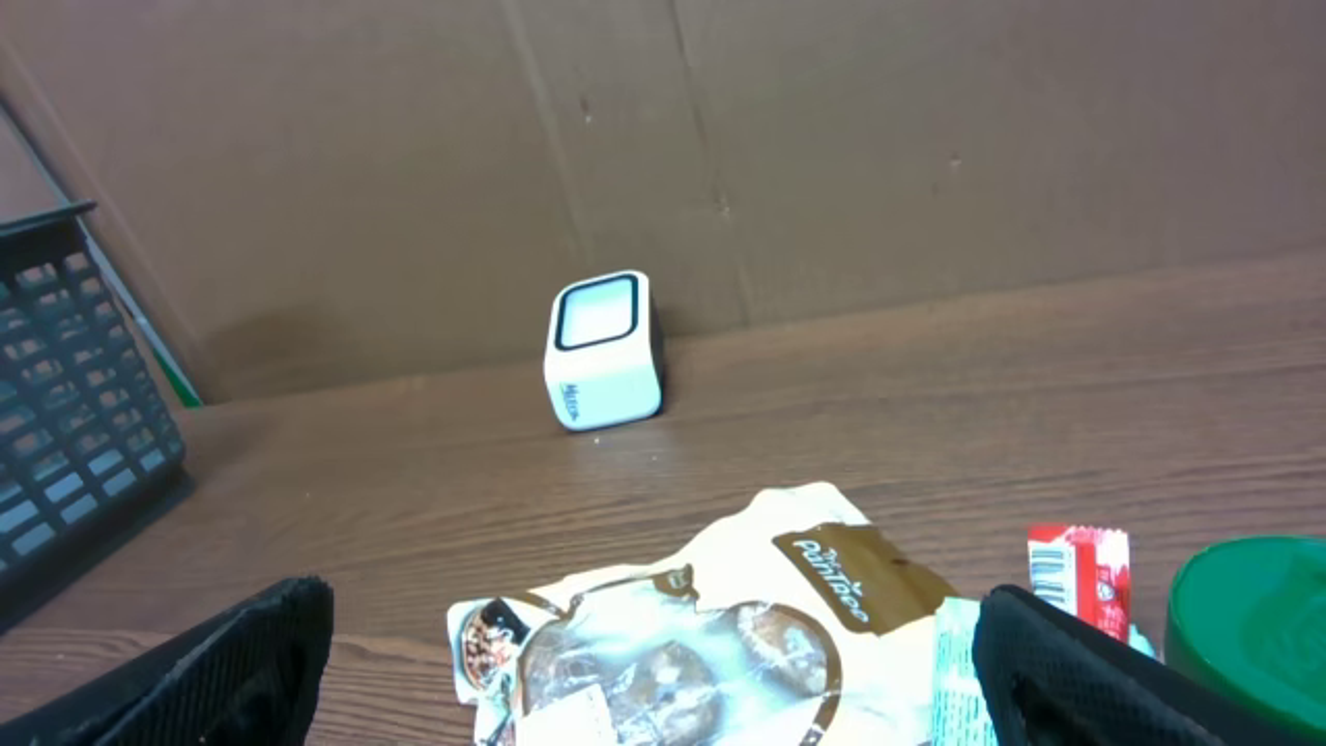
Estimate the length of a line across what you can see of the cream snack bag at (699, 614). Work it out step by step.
Actual size ≈ 22.5 cm
Endpoints: (448, 614), (929, 614)
Apparent size = 929 - 448 = 481 px
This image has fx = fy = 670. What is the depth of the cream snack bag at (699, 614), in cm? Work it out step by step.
Distance from the camera = focal length × actual size / apparent size = 670 × 22.5 / 481 = 31.3 cm
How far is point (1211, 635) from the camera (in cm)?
17.1
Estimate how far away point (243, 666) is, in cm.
7.6
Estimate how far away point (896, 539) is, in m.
0.35
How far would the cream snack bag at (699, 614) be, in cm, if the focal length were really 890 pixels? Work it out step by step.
Distance from the camera = focal length × actual size / apparent size = 890 × 22.5 / 481 = 41.6 cm
